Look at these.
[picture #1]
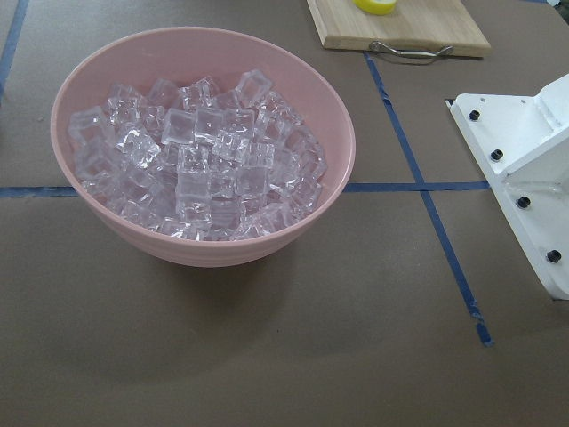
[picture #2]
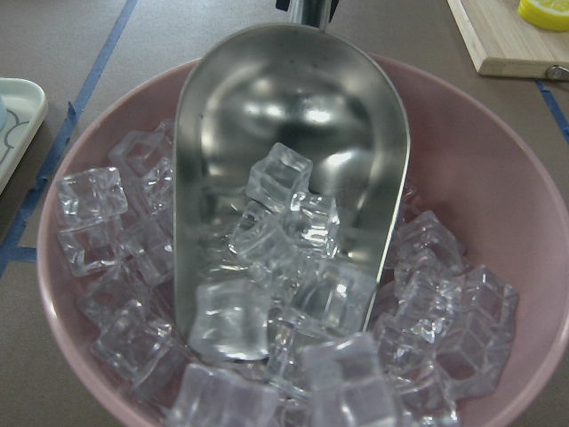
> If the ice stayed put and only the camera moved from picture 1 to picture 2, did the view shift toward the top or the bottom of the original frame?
The top.
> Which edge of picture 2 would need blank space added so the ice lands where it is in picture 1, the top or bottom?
Bottom.
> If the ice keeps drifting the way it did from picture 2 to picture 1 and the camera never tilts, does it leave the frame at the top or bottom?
Top.
